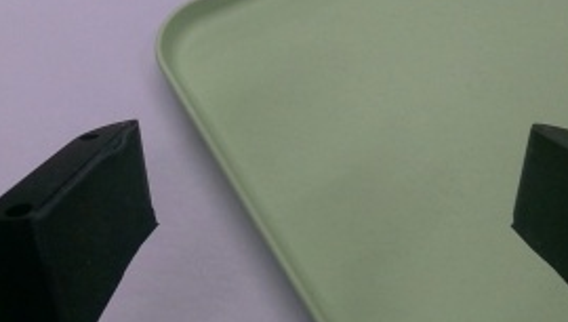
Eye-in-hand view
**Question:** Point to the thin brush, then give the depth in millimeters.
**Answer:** thin brush not found

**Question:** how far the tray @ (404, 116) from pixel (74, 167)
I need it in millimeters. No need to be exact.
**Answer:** roughly 168 mm

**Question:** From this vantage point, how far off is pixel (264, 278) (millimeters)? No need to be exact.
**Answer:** roughly 186 mm

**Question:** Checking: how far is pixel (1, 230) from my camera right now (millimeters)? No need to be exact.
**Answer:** roughly 71 mm

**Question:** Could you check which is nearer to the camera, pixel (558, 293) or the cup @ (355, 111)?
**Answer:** cup not found

